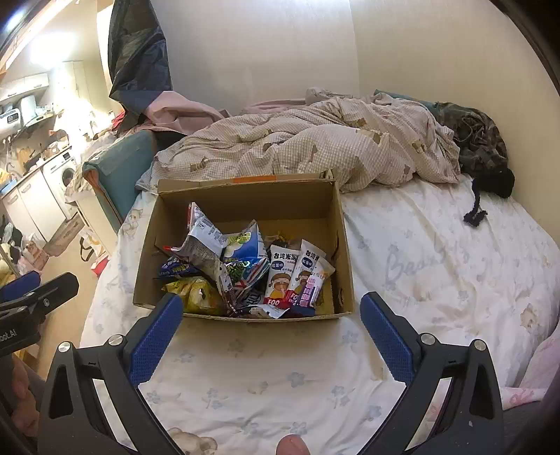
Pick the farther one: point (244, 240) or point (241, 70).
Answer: Point (241, 70).
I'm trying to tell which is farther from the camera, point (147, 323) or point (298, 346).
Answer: Point (298, 346).
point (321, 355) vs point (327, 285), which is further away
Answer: Point (327, 285).
